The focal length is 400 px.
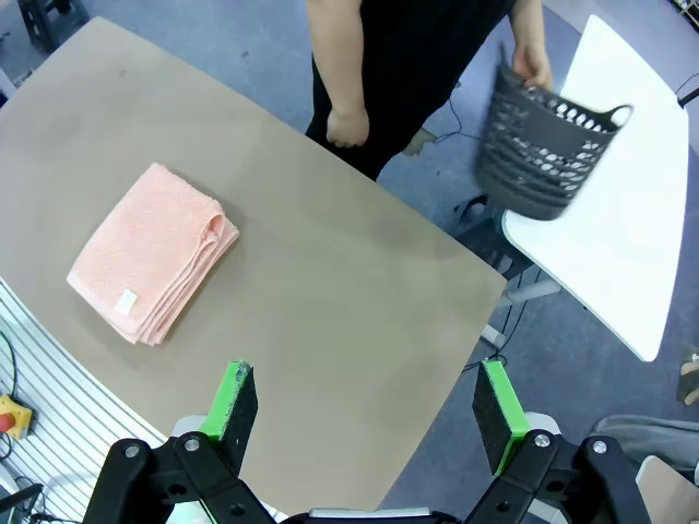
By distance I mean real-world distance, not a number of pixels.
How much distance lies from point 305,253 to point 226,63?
1527mm

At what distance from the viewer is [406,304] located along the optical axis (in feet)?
2.327

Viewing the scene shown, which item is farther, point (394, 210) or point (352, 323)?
point (394, 210)

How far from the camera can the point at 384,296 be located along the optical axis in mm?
705

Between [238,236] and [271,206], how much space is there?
0.080 metres

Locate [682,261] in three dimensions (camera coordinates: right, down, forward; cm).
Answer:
(229.9, -5.2, 205.0)

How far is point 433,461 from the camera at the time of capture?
152.9cm

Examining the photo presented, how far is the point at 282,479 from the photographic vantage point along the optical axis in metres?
0.600

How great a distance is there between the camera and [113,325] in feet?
1.828

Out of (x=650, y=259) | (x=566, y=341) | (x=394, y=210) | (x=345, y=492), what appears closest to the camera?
(x=345, y=492)

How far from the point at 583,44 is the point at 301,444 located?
1.454m

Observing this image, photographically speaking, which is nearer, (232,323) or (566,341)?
(232,323)

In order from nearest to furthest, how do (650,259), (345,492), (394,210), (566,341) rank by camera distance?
(345,492), (394,210), (650,259), (566,341)

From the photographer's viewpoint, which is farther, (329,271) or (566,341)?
(566,341)

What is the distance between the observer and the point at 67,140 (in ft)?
2.118

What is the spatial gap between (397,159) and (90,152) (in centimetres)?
137.2

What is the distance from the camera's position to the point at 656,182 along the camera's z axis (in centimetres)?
95.8

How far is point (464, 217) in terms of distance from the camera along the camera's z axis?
68.84 inches

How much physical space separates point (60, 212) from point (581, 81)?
1.407m

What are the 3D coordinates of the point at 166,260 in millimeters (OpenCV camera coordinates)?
(-297, -14, 590)

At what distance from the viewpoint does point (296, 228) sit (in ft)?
2.296

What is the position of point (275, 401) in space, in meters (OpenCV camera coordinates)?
(-0.126, 0.221, 0.629)

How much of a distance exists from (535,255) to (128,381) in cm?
84.0
